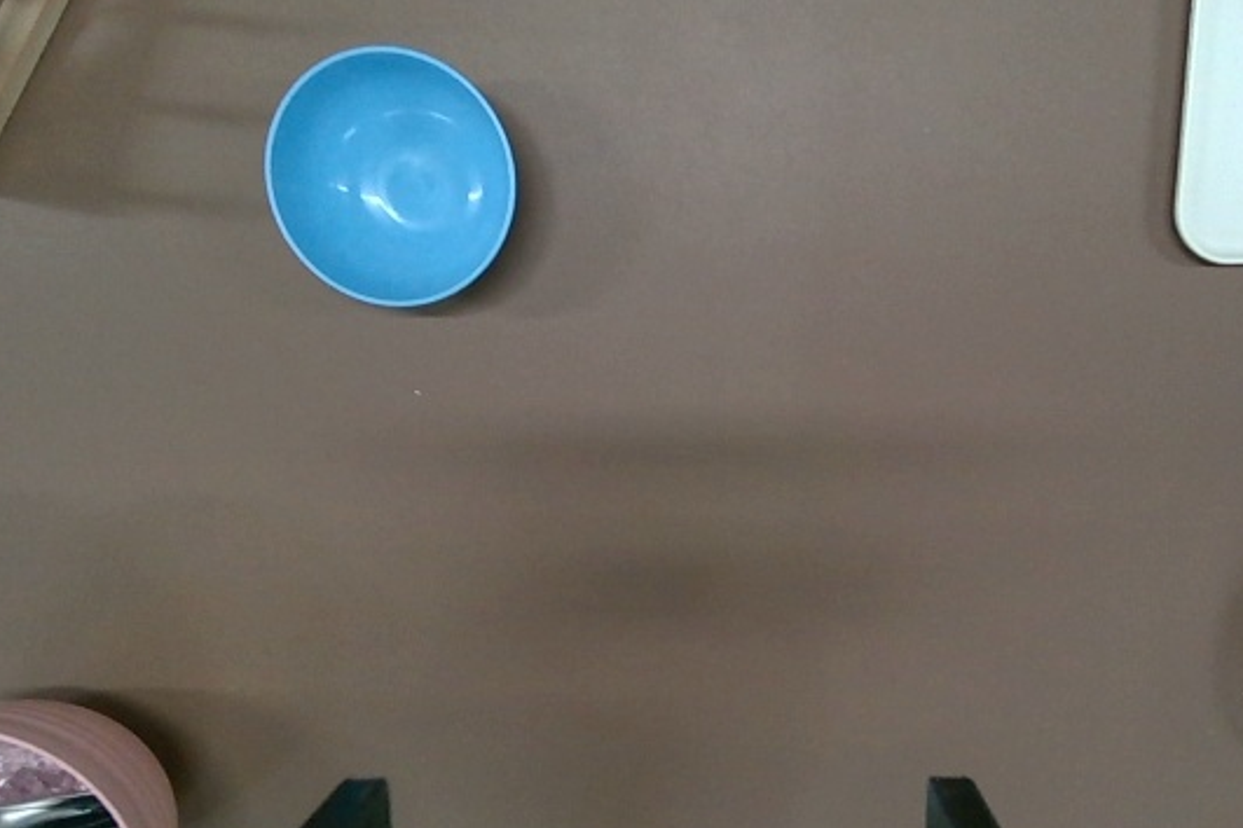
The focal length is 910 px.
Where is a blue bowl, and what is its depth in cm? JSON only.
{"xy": [392, 185], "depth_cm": 52.2}
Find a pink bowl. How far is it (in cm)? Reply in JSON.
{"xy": [69, 735], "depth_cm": 54.8}
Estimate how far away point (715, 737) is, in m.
0.618
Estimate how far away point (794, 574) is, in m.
0.589
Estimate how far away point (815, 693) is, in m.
0.610
